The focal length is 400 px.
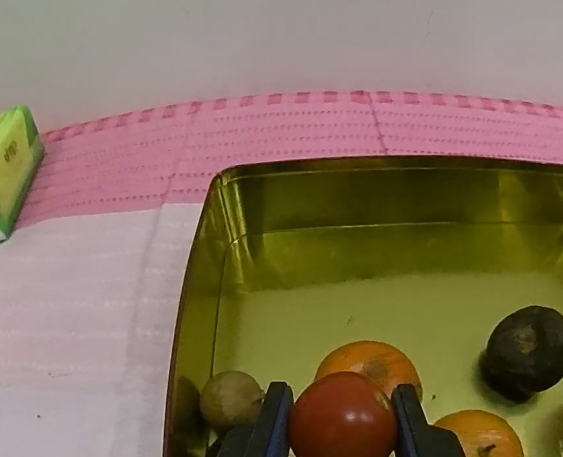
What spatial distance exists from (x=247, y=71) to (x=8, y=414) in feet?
1.075

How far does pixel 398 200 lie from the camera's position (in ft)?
0.697

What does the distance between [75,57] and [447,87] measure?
36.5cm

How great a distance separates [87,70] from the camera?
13.86 inches

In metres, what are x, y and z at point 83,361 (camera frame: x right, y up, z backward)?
(-0.104, -0.063, -0.181)

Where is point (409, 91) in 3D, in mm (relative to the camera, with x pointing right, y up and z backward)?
(117, 134, -356)

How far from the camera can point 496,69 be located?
0.329 metres

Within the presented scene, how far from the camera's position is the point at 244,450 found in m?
0.080

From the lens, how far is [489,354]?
0.487 ft

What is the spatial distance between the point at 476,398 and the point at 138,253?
0.653 ft

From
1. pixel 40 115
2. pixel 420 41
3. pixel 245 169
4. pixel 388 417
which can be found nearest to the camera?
pixel 388 417

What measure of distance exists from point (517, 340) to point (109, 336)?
0.638 feet

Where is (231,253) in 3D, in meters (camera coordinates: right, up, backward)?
(-0.027, -0.013, -0.216)

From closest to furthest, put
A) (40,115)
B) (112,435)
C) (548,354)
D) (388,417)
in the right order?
(388,417), (548,354), (112,435), (40,115)

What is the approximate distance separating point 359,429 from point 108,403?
13.0 cm

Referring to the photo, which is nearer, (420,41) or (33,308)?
(33,308)

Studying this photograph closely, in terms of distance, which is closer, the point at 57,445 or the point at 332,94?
the point at 57,445

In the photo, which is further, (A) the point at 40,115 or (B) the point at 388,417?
(A) the point at 40,115

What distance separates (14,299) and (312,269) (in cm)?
19.4

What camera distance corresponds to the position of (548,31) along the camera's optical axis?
29.3 centimetres

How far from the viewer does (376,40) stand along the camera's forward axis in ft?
1.080

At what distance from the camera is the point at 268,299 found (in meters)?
0.199

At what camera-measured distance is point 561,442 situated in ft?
0.404
